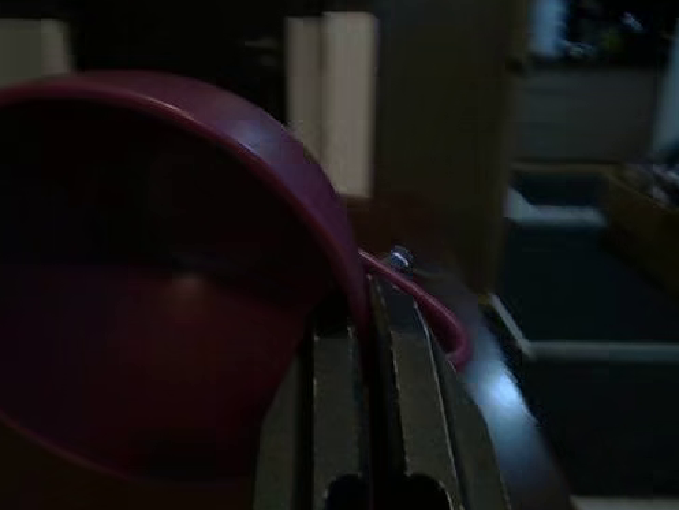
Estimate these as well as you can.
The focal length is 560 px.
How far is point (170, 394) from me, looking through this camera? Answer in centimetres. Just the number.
14.4
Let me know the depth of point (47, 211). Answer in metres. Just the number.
0.130
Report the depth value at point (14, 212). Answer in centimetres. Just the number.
12.0
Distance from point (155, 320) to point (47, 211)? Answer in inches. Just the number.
1.6
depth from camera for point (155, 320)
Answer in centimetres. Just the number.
15.2
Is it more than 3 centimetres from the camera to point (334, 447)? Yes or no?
Yes.
